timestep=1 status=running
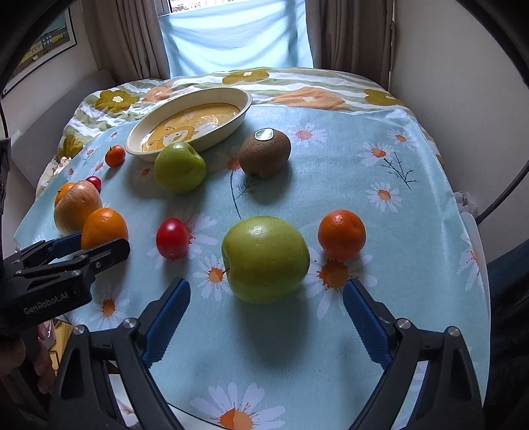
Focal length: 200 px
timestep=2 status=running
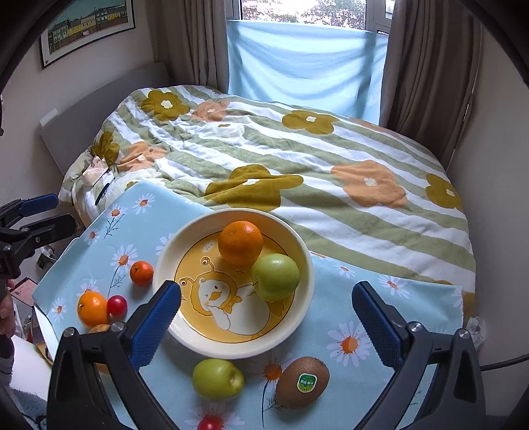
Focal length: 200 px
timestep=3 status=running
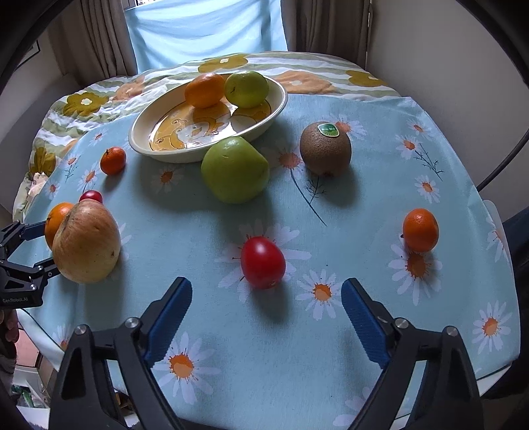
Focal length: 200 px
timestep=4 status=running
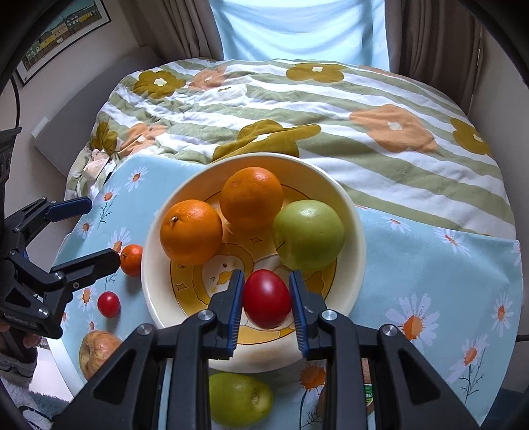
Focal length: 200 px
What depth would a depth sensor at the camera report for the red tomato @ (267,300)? roughly 9.6 cm
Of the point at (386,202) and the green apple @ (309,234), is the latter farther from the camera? nope
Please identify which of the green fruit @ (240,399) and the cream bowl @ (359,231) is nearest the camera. the green fruit
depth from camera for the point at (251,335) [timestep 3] roughly 12.3 cm
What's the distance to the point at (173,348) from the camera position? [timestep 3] roughly 11.8 cm
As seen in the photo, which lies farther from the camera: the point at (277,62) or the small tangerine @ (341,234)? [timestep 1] the point at (277,62)
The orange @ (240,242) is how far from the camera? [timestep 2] roughly 24.0 cm
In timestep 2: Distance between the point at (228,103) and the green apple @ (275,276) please roughly 114.4 cm
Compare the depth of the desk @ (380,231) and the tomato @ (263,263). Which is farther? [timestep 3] the desk
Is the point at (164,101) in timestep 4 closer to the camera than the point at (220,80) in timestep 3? nope
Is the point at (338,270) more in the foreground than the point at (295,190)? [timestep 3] yep
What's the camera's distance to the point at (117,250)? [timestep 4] roughly 23.2 cm
